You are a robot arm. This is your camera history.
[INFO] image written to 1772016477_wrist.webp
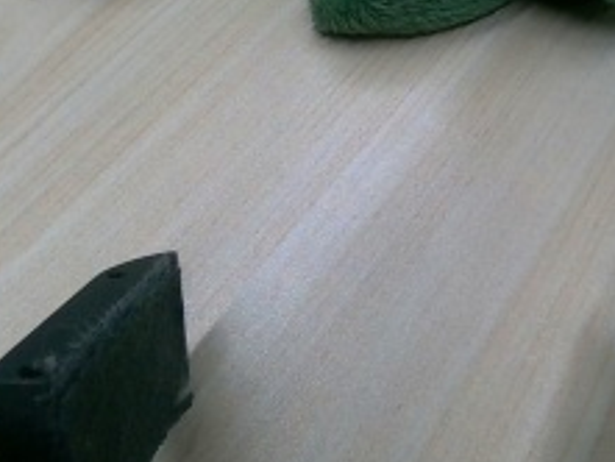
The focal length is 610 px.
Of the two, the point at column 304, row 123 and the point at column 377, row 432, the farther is the point at column 304, row 123.
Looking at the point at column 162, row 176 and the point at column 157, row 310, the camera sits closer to the point at column 157, row 310.
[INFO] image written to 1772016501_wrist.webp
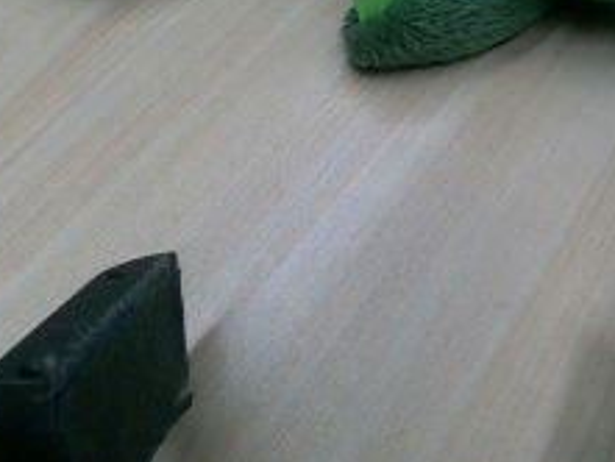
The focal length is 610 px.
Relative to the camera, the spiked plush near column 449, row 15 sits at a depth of 0.12 meters.
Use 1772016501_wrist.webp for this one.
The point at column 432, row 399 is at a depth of 0.10 meters.
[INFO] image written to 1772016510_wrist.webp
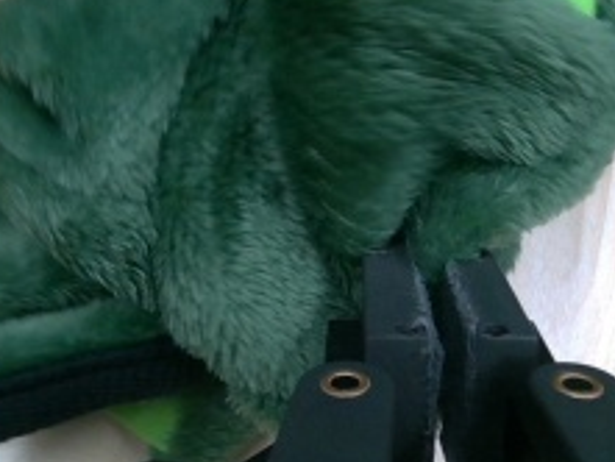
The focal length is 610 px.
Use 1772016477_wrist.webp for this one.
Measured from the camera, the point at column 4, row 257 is 0.12 meters away.
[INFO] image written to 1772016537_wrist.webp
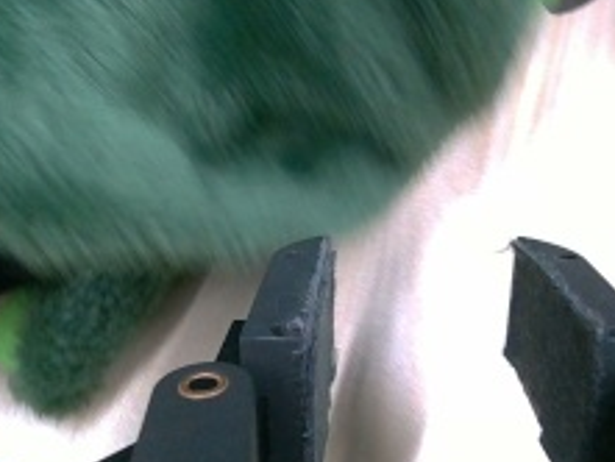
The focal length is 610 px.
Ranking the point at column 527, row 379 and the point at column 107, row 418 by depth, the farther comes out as the point at column 107, row 418.
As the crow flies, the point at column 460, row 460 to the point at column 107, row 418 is 0.07 meters.
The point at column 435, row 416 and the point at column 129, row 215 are 0.08 meters apart.
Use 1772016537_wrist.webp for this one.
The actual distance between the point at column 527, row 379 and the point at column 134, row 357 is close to 0.08 meters.
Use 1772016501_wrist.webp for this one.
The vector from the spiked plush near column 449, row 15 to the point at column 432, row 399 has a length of 0.08 meters.
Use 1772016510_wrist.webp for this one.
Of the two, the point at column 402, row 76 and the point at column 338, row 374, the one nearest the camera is the point at column 338, row 374.
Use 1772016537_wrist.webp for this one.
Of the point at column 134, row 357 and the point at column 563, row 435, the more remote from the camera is the point at column 134, row 357.
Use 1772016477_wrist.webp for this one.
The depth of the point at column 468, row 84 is 0.13 meters.
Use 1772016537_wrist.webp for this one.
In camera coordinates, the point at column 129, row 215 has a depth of 0.11 meters.
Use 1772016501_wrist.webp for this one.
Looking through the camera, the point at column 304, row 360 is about 0.10 meters away.
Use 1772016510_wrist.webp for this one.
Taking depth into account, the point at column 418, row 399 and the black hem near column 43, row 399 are 0.06 meters apart.
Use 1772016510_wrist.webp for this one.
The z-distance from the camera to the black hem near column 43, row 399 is 0.10 meters.
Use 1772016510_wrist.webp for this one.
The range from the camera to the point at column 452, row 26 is 0.09 meters.
